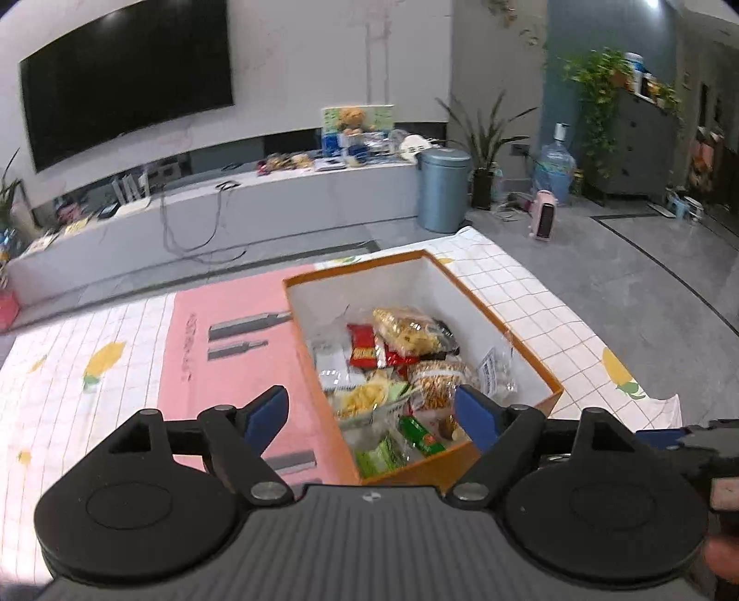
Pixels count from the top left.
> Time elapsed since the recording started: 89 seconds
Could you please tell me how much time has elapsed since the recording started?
89 seconds have elapsed since the recording started.
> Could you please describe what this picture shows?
Two black robot arms face an open cardboard box of packaged items on a table in a room with a large dark screen on the wall.
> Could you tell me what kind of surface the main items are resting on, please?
They are on a table covered with a white, grid-patterned cloth with lemon prints and a pink section.
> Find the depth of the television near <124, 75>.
Close to 99.9 cm.
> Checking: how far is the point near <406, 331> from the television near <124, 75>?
172.4 cm or so.
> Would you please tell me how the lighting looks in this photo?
Bright and fairly even.
